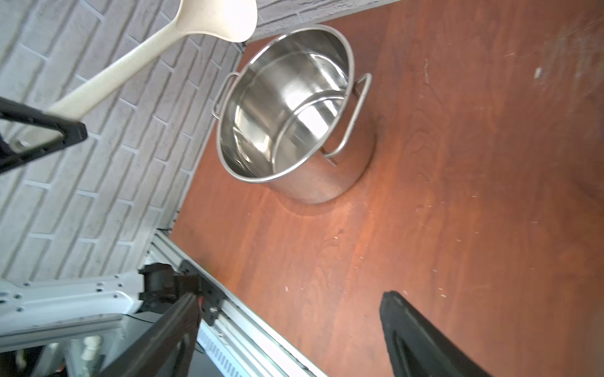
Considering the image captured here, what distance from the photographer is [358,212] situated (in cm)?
38.3

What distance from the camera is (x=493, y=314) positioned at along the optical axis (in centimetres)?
26.2

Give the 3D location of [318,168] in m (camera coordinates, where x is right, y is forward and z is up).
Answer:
(0.039, 0.317, 0.023)

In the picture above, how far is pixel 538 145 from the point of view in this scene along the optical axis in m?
0.285

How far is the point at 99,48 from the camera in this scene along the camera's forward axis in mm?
542

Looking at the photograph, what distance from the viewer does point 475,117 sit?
0.332 meters

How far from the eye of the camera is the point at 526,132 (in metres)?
0.295

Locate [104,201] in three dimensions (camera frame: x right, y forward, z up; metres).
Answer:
(-0.544, 0.616, -0.044)

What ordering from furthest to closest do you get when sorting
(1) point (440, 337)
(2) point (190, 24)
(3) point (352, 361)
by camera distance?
(3) point (352, 361) → (2) point (190, 24) → (1) point (440, 337)

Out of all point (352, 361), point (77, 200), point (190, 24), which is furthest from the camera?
point (77, 200)

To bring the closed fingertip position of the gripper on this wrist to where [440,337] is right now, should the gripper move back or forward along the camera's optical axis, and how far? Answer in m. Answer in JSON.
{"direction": "back", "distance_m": 0.026}

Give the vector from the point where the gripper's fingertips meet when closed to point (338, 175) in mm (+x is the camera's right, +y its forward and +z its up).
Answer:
(77, 259, 67)

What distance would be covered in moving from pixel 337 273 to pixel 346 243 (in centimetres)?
5.1

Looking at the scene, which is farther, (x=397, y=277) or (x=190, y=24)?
(x=397, y=277)

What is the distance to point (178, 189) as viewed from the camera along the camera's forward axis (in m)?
0.774

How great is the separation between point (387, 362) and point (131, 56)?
1.629 ft

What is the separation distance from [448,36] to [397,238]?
362 millimetres

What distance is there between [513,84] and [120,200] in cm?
93.6

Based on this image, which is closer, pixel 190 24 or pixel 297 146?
pixel 190 24

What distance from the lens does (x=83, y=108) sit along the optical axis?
230mm

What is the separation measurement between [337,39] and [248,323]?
19.87 inches

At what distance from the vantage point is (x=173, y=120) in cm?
71.2

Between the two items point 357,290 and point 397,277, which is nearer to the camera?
point 397,277

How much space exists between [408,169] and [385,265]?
0.508 ft

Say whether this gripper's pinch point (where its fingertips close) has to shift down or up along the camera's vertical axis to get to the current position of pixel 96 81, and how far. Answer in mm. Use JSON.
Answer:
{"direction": "up", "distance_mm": 158}

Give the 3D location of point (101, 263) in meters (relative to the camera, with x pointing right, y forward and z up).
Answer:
(-0.575, 0.637, -0.221)

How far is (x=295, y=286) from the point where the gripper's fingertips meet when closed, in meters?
0.336
